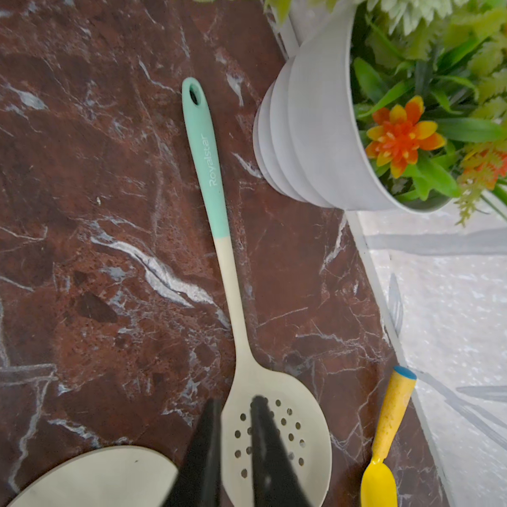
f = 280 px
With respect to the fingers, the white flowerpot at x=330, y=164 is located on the right.
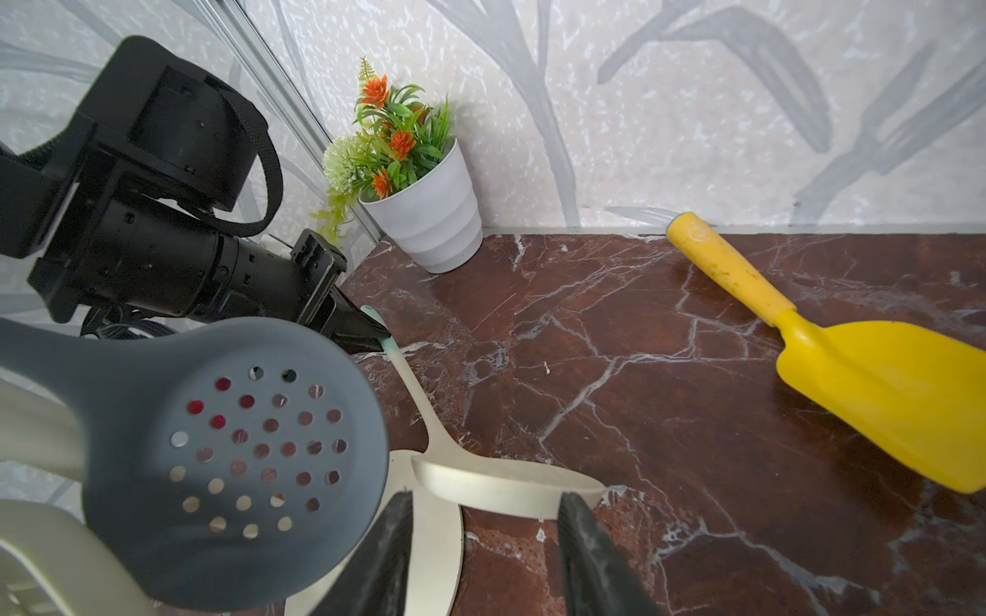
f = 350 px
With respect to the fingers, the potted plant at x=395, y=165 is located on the left.
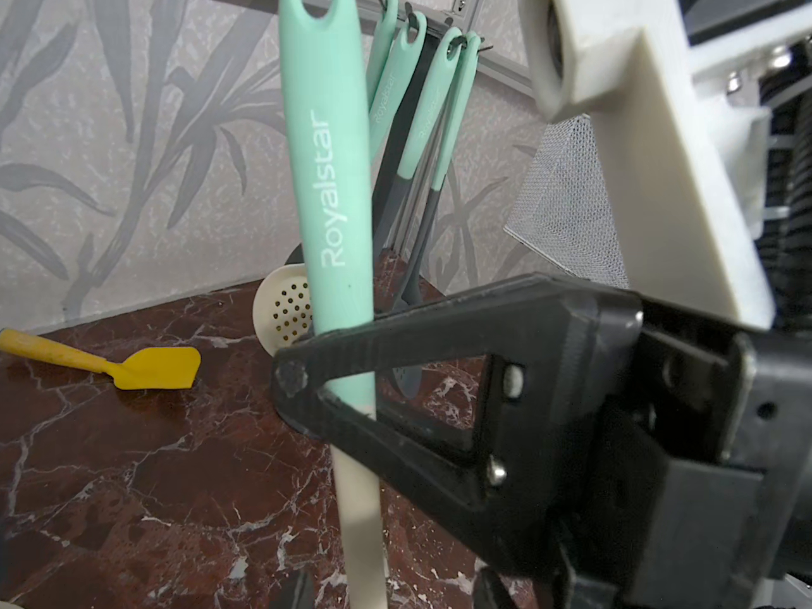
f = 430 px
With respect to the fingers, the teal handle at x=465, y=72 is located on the right.
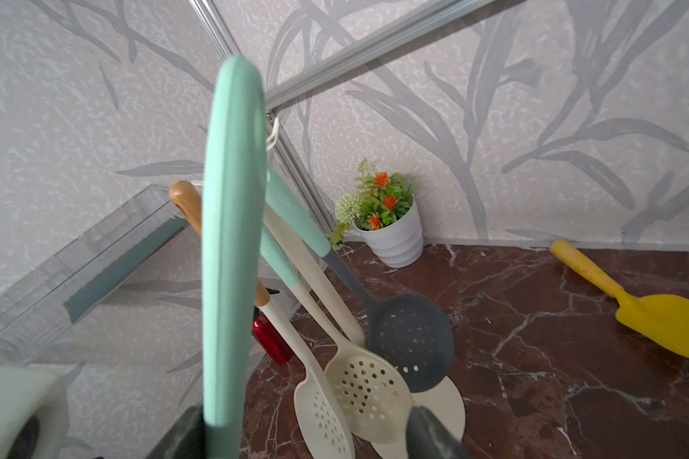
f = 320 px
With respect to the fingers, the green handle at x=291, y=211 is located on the left.
